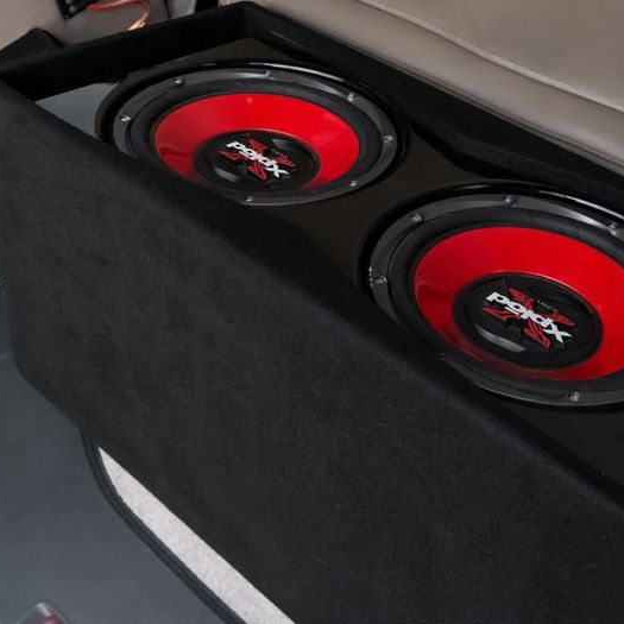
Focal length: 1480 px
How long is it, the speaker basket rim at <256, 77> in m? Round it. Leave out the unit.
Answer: 0.3
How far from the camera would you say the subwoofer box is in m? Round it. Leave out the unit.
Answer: 1.2
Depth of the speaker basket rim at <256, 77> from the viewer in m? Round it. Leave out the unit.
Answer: 1.5
